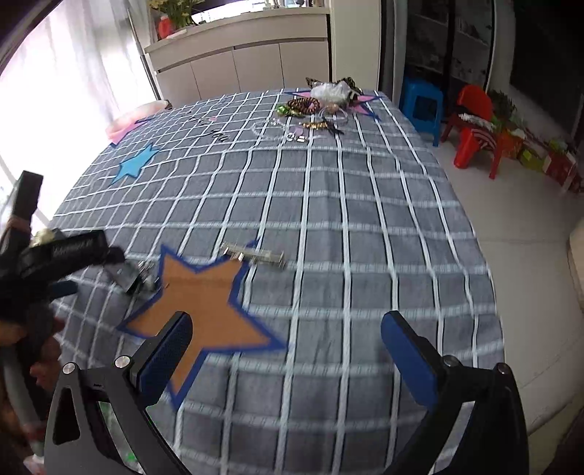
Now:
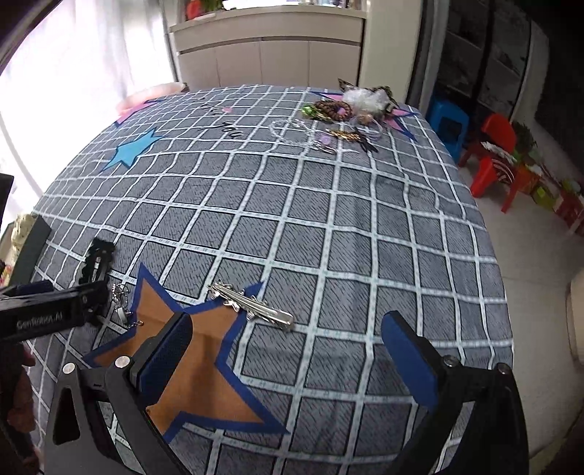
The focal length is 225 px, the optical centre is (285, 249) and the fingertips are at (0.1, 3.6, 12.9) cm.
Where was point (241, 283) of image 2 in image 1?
[243, 241]
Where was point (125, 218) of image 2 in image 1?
[141, 215]
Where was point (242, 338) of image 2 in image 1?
[247, 279]
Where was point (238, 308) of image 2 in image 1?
[242, 258]
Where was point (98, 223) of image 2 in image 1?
[117, 224]
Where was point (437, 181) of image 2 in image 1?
[400, 150]
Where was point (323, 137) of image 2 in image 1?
[297, 130]
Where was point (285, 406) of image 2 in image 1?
[287, 324]
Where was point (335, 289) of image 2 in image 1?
[315, 234]
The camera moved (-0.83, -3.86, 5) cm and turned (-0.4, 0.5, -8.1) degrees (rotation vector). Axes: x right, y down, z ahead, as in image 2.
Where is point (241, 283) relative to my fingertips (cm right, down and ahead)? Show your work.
Same point in image 1: (243, 241)
Lens distortion: small
With the camera's turn undone = (243, 241) rotated by (0.4, -0.5, 8.1) degrees = (243, 233)
Disparity in y = 233 - 283 = -50 px
Pixels from centre = 233 - 249 = -16 px
Depth = (focal length * move down - pixels from centre * move ahead) / disparity = (225 * (-3.86) - (-16) * 5) / (-50) = (-868.5 - (-80)) / (-50) = -788.5 / (-50) = 15.8 cm
Right of the camera = (x - centre x) * depth / focal length = (241 - 285) * 15.8 / 225 = -3.1 cm
Down from the camera = (y - centre y) * depth / focal length = (283 - 249) * 15.8 / 225 = 2.4 cm
Offset = (right, down, depth) - fingertips = (-3.1, 2.4, 15.8) - (0.1, 3.6, 12.9) = (-3.2, -1.2, 2.9) cm
Between the fingers? no
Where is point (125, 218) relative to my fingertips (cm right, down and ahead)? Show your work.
Same point in image 1: (141, 215)
Lens distortion: too large to triangulate
Depth: about 19.4 cm
Right of the camera: about -17.2 cm
Down from the camera: about -3.3 cm
Offset = (right, down, depth) - fingertips = (-17.2, -3.3, 19.4) - (0.1, 3.6, 12.9) = (-17.3, -6.9, 6.5) cm
Between the fingers? no
